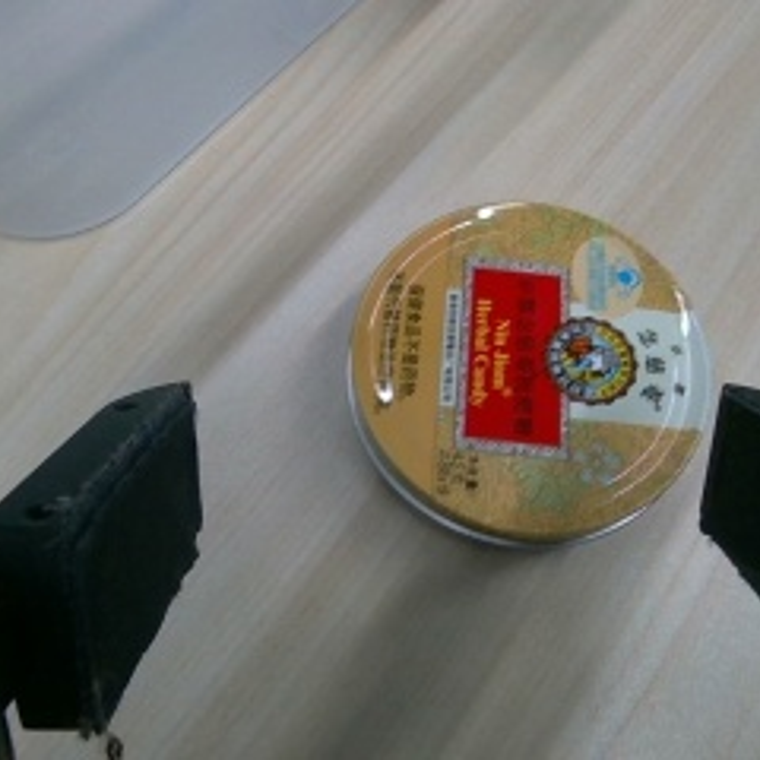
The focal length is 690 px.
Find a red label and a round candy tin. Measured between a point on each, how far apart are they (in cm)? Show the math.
Red label: pixel (517, 311), depth ≈ 13.6 cm
Round candy tin: pixel (530, 356), depth ≈ 13.3 cm
Offset across the image ≈ 0.9 cm
Depth offset = 13.6 − 13.3 = 0.3 cm
Total distance = √(offset across the image² + depth offset²) = √(0.9² + 0.3²) = 0.9 cm
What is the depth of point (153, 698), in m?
0.13
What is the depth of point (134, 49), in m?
0.19
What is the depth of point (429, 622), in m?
0.14
